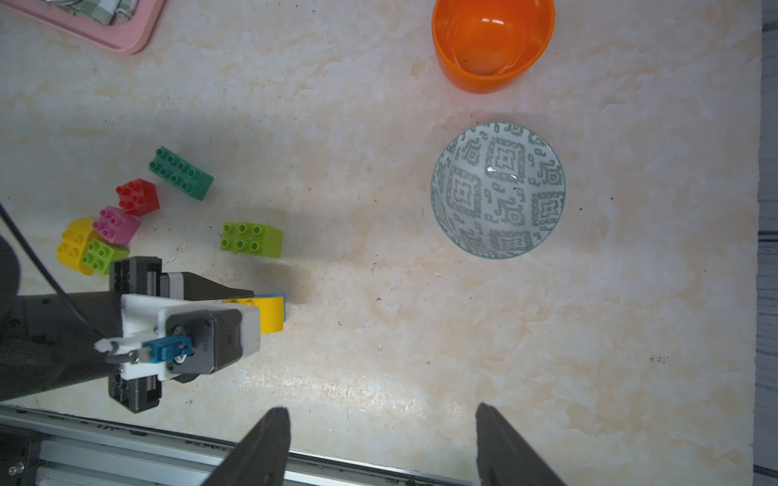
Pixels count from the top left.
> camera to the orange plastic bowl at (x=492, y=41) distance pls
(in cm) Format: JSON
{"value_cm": 28}
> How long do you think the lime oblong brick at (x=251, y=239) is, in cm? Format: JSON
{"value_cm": 7}
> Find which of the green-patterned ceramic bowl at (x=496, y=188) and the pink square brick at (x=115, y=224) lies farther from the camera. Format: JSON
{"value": "pink square brick"}
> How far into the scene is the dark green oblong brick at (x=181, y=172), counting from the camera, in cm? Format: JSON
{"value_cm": 32}
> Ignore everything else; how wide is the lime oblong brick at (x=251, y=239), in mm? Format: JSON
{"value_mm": 31}
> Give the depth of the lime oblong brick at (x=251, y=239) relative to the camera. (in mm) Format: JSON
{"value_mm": 291}
